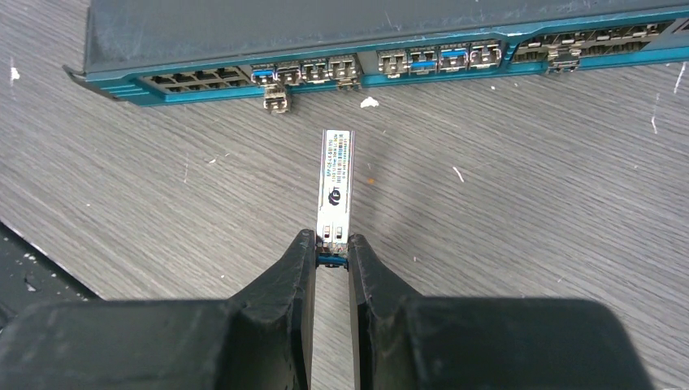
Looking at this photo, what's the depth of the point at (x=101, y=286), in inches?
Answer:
9 in
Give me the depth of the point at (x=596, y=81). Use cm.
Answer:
18 cm
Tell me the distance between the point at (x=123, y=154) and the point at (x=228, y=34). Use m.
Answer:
0.12 m
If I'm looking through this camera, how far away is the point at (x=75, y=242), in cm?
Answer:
24 cm
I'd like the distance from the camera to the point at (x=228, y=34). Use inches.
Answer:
7 in
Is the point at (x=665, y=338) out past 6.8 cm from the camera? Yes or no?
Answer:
Yes
